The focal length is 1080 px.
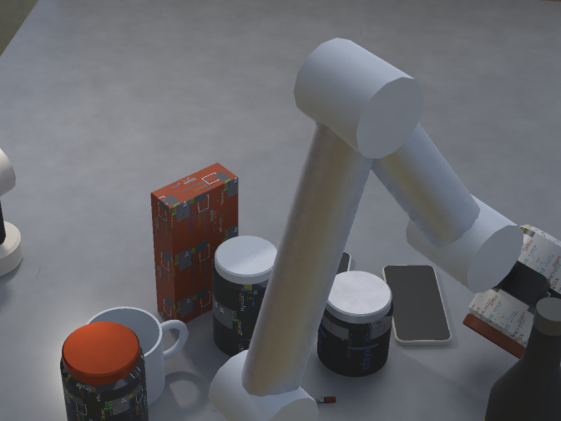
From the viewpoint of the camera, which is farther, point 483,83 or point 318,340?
point 483,83

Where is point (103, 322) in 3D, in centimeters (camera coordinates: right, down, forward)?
(-18.4, 11.7, 112.6)

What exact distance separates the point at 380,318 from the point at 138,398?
11.49 inches

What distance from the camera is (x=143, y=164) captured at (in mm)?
1607

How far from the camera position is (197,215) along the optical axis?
125.5 centimetres

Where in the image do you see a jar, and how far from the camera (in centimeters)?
[356,325], 122.2 centimeters

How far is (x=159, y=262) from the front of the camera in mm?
1294

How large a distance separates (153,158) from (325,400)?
0.542 meters

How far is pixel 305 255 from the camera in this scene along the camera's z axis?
0.930m

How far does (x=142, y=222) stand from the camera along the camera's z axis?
1497mm

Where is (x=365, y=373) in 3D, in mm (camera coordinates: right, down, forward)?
(99, 190, 1266)

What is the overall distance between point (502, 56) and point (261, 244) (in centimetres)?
81.5

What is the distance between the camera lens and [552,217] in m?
1.530

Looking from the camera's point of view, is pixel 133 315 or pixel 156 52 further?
pixel 156 52

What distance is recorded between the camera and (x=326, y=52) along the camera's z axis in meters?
0.885

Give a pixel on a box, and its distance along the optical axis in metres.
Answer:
(191, 238), 1.268 metres

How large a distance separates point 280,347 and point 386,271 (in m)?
0.465

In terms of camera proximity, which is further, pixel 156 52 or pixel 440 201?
pixel 156 52

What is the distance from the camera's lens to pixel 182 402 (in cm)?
123.6
